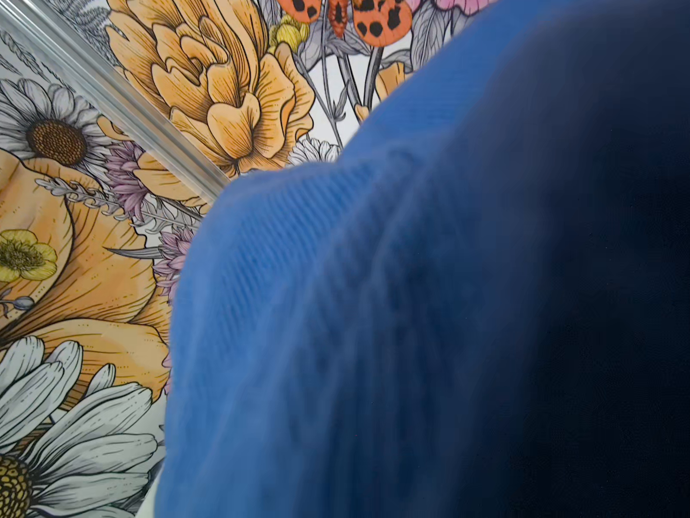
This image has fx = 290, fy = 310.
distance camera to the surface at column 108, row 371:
0.420 m
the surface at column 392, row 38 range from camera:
0.256 m
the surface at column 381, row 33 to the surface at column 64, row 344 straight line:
0.506 m
